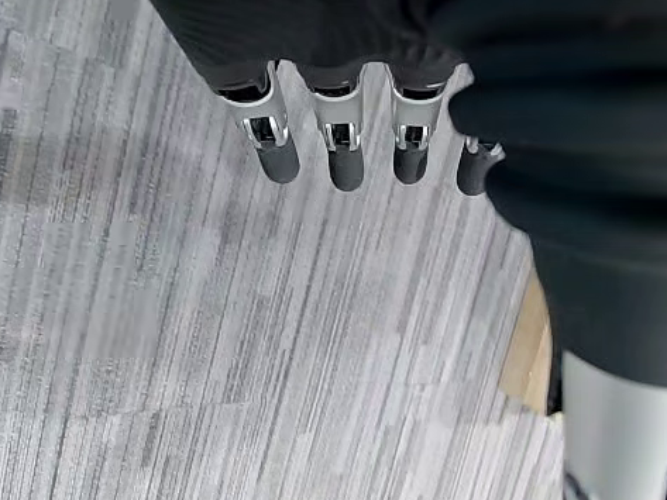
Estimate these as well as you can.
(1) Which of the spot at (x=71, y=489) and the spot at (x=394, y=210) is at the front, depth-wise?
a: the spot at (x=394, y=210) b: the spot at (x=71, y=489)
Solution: b
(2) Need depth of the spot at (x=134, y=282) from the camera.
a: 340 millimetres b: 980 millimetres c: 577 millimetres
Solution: c
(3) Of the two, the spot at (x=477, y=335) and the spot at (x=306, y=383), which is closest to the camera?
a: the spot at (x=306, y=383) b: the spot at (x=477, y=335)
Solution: a
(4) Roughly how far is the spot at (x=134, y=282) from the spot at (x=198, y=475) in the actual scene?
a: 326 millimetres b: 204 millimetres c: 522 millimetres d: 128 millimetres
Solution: a
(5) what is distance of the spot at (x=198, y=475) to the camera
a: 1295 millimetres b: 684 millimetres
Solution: b
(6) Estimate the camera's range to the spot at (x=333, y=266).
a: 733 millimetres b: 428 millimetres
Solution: a
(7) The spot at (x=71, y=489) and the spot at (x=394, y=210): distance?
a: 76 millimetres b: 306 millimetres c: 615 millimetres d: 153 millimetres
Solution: c
